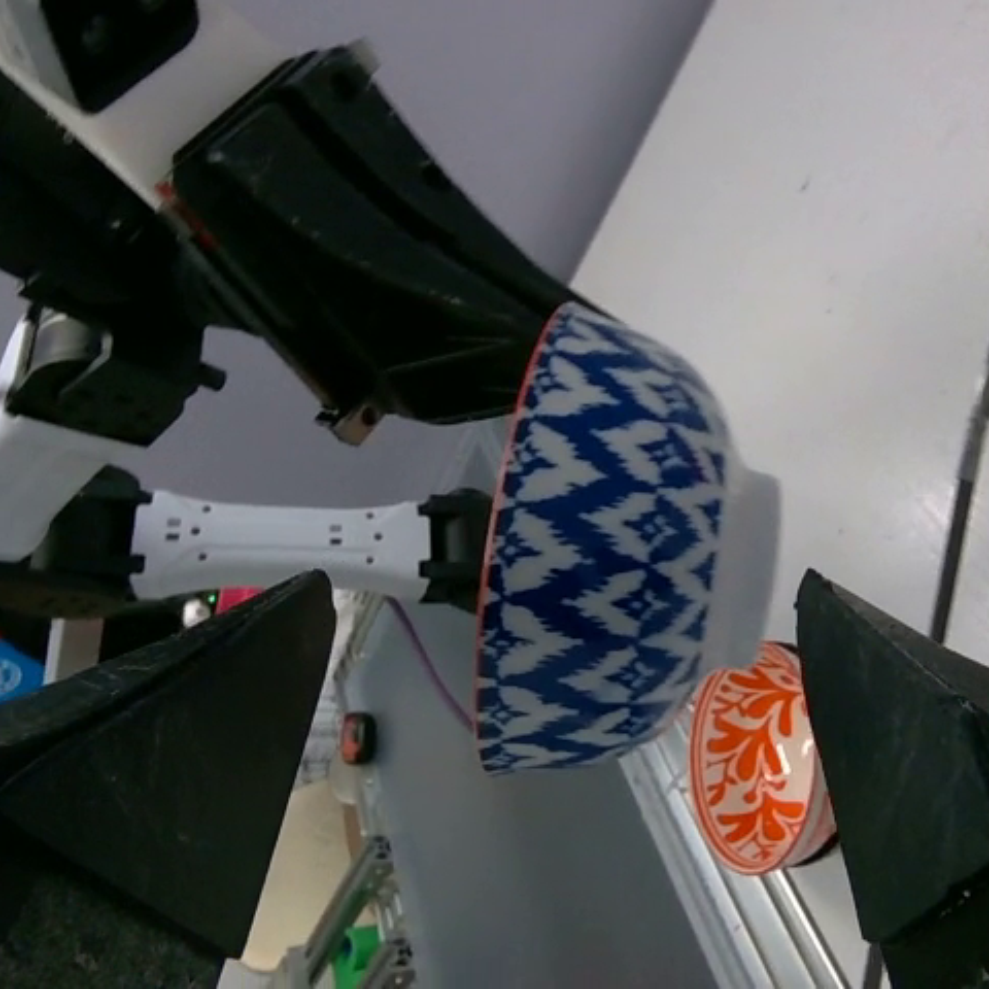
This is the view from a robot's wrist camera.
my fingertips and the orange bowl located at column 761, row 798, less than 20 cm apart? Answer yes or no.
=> No.
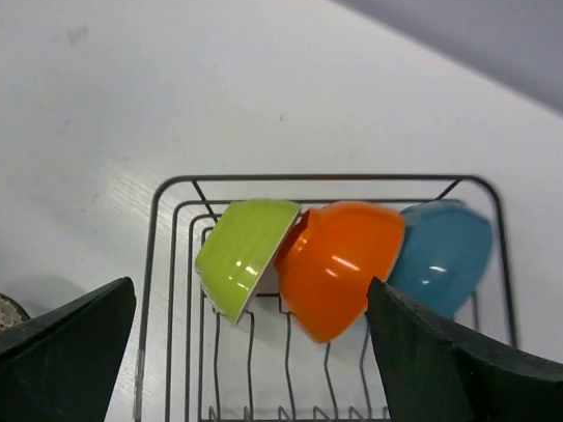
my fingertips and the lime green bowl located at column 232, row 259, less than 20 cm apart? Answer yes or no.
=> Yes.
